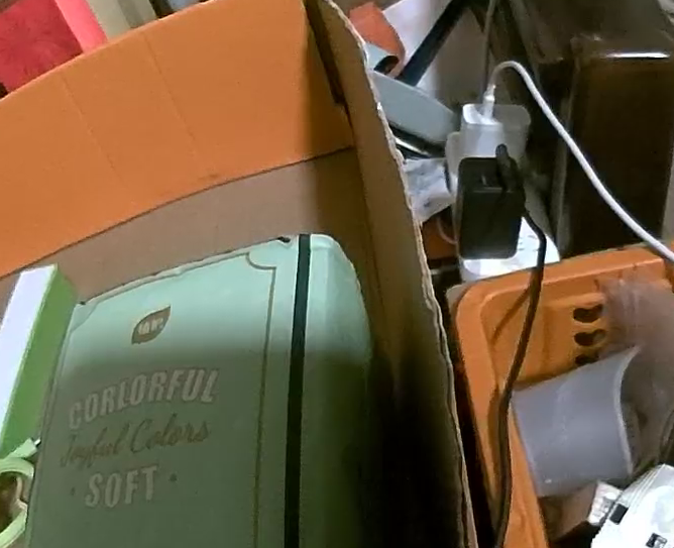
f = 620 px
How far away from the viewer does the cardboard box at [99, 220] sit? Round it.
approximately 31 centimeters
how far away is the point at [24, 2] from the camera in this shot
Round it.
approximately 54 centimeters
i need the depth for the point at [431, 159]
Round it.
approximately 56 centimeters
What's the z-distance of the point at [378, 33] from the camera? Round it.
approximately 67 centimeters
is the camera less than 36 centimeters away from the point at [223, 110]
yes
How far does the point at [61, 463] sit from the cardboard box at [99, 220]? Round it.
approximately 20 centimeters
